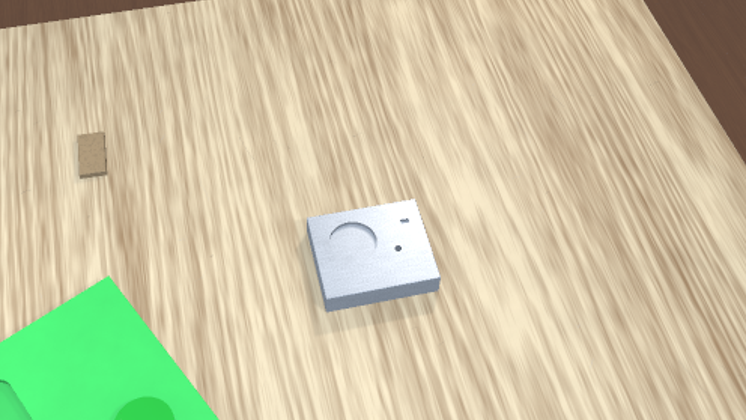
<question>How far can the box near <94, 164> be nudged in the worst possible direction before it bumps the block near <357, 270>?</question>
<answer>About 21.3 cm.</answer>
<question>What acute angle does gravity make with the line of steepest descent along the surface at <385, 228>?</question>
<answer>About 90°.</answer>
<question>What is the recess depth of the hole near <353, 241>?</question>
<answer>About 0.4 cm.</answer>
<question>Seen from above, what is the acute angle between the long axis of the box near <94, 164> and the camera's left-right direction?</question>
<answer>About 77°.</answer>
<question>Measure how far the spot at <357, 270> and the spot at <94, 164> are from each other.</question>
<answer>About 29.5 cm.</answer>
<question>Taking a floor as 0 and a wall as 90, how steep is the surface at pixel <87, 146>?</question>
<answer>About 0°.</answer>
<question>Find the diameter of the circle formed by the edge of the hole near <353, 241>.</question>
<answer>About 4.5 cm.</answer>
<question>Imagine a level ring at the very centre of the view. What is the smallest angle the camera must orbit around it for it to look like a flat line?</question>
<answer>About 55°.</answer>
